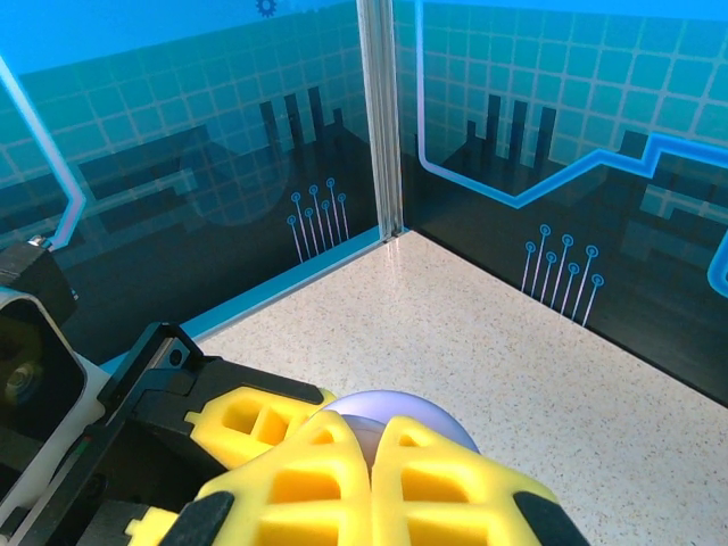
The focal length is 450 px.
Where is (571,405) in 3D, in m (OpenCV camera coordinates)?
(0.260, 0.162, 0.560)

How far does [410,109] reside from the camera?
77.1 cm

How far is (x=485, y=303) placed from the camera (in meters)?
0.719

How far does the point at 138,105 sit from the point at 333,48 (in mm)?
312

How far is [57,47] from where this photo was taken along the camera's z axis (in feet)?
1.655

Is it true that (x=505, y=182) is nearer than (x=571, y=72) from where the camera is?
No

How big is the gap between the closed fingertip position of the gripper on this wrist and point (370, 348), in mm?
579

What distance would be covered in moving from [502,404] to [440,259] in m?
0.319

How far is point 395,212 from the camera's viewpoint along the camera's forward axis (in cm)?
91.9

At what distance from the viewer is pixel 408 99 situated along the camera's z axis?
2.503 ft

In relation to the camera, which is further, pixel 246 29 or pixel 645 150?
pixel 246 29

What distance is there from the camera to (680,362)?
562mm

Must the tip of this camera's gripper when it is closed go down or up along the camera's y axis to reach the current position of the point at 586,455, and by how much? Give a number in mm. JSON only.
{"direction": "down", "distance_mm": 170}

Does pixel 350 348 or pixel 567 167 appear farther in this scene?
pixel 350 348

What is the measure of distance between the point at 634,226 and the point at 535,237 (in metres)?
0.150

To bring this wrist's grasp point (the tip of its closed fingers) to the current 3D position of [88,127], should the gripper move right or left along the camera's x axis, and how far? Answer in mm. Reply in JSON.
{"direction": "left", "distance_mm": 353}

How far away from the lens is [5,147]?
20.34 inches

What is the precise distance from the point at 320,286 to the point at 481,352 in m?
0.305

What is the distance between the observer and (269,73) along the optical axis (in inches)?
26.17

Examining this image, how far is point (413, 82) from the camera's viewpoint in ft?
2.413

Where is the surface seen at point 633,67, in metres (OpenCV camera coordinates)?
(0.283, -0.222, 0.466)

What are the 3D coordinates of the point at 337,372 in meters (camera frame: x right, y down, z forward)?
(-0.041, 0.136, 0.638)

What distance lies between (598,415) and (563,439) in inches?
2.37

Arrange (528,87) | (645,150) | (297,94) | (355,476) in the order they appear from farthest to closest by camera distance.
(297,94)
(528,87)
(645,150)
(355,476)

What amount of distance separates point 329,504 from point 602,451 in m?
0.555

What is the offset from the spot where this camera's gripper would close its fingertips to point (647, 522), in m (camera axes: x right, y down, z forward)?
(0.285, 0.214, 0.355)

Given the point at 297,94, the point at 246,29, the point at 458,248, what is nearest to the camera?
the point at 246,29
